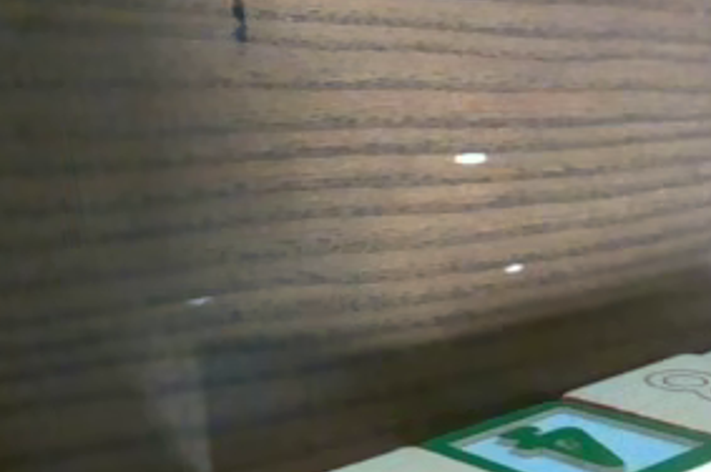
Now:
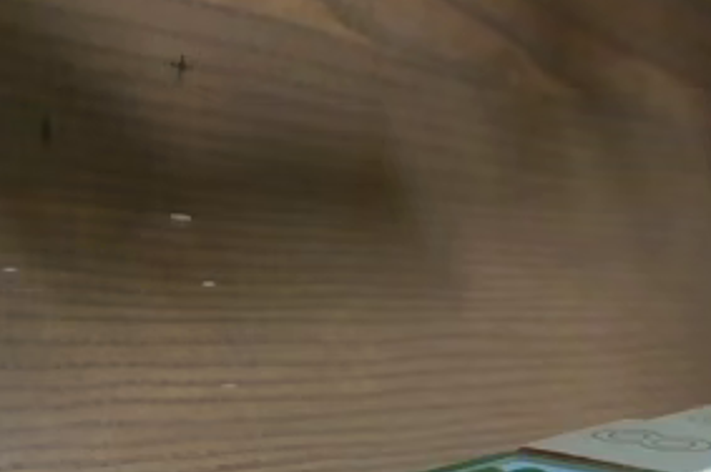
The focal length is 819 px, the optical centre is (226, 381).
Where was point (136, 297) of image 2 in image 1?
[404, 308]
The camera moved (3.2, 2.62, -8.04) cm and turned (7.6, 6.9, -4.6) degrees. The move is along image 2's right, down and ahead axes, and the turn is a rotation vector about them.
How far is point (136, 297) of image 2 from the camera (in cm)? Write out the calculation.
In image 1: (404, 308)
Lens distortion: small
Corrected for the turn = (404, 308) rotated by (-7.6, -6.9, 4.6) degrees = (303, 428)
Shift in x = 303 - 136 = 167 px
Pixels from centre = 303 - 226 = 77 px
Depth = (focal length × move right - pixels from centre × move ahead) / shift = (819 × 3.2 - 77 × (-8.04)) / 167 = (2620.8 - (-619.08)) / 167 = 3239.88 / 167 = 19.4 cm
